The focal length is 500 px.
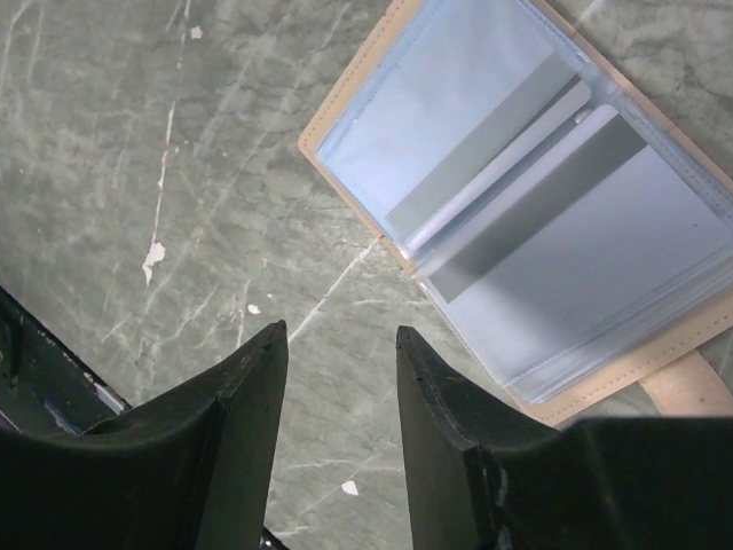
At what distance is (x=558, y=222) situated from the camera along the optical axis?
0.166 metres

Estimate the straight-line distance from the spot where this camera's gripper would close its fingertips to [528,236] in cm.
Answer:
7.5

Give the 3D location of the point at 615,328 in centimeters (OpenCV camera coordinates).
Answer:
(8.5, 1.8, 17.0)

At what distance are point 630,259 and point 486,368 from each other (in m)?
0.066

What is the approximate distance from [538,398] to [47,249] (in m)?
0.356

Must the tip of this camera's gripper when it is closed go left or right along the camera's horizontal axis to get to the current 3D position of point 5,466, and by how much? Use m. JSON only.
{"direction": "left", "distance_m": 0.018}

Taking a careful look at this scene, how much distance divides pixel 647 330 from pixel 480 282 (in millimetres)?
57

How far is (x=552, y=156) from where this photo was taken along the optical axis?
164mm

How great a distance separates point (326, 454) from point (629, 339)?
16.2cm

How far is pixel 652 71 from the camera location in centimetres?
15.4

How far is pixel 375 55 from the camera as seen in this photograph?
192 mm

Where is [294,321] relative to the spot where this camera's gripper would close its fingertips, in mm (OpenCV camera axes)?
(-28, 6, 104)

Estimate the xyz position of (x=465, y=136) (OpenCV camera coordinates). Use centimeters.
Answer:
(3.6, -5.0, 18.0)

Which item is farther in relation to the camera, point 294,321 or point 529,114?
point 294,321

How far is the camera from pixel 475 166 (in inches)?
7.09

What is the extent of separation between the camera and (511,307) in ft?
0.594

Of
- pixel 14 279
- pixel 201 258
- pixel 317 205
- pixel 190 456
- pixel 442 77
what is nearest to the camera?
pixel 190 456

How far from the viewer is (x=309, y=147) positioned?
0.224 m

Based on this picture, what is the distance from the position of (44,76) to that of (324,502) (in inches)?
12.61

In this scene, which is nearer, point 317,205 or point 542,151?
point 542,151

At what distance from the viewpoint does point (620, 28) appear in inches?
6.13

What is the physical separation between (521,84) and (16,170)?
1.212ft

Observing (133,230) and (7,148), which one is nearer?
(133,230)

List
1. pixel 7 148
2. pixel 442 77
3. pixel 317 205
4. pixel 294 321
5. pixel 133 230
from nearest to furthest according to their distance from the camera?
pixel 442 77 < pixel 317 205 < pixel 294 321 < pixel 133 230 < pixel 7 148

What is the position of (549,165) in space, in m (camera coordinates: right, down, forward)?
(0.060, -0.036, 0.165)

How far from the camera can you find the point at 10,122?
35.2cm

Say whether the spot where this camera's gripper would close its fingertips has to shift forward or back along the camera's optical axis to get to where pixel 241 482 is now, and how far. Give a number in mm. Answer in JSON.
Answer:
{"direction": "back", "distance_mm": 59}
